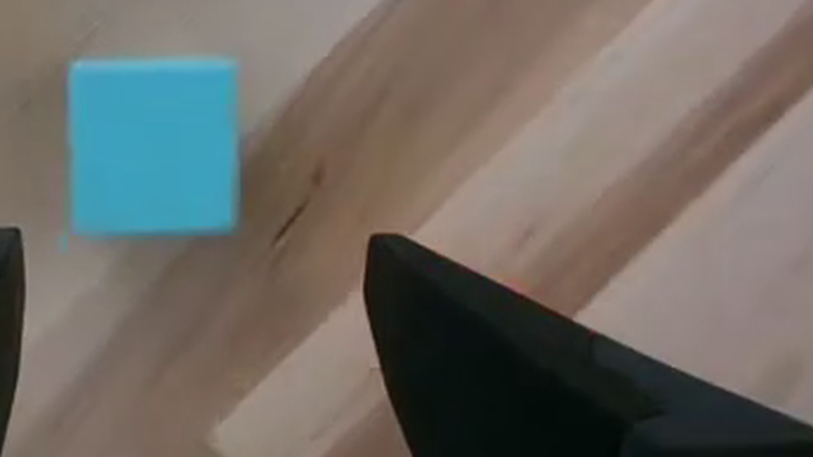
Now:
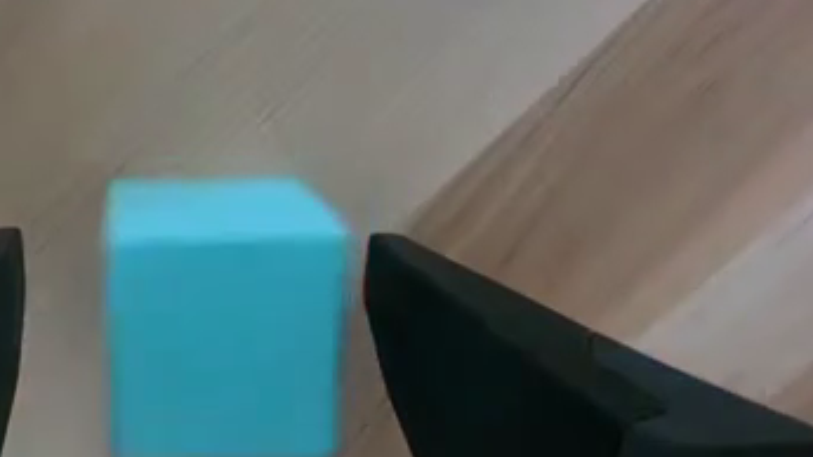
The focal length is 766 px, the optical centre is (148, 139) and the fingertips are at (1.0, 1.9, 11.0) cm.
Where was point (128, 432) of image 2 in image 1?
[79, 214]
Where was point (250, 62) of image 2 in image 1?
out of view
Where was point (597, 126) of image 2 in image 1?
[426, 18]
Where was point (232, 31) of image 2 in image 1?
out of view
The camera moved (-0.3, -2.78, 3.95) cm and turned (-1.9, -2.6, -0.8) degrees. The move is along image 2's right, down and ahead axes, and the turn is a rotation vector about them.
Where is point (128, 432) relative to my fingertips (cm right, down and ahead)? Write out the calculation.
In image 1: (79, 214)
Lens distortion: small
With the camera's turn undone = (79, 214) rotated by (1.9, 2.6, 0.8) degrees = (113, 188)
Disparity in y = 188 − 432 = -244 px
Pixels from centre = 188 − 139 = 49 px
Depth = (focal length × move down − pixels from centre × move ahead) ÷ disparity = (766 × (-2.78) − 49 × 3.95) ÷ (-244) = (-2129.48 − 193.55) ÷ (-244) = -2323.03 ÷ (-244) = 9.5 cm
Right of the camera = (x − centre x) × depth ÷ focal length = (128 − 148) × 9.5 ÷ 766 = -0.2 cm
Down from the camera = (y − centre y) × depth ÷ focal length = (432 − 139) × 9.5 ÷ 766 = 3.6 cm
From the fingertips = (right, down, depth) − fingertips = (-0.2, 3.6, 9.5) − (1.0, 1.9, 11.0) = (-1.2, 1.7, -1.5) cm
Between the fingers? maybe
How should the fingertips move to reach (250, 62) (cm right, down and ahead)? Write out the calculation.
In image 1: out of view, so can't triangulate
Depth ≈ 11.2 cm
Right of the camera = (x − centre x) × depth ÷ focal length = (250 − 148) × 11.2 ÷ 766 = 1.5 cm
Down from the camera = (y − centre y) × depth ÷ focal length = (62 − 139) × 11.2 ÷ 766 = -1.1 cm
From the fingertips = (right, down, depth) − fingertips = (1.5, -1.1, 11.2) − (1.0, 1.9, 11.0) = (0.5, -3.0, 0.2) cm
Between the fingers? no
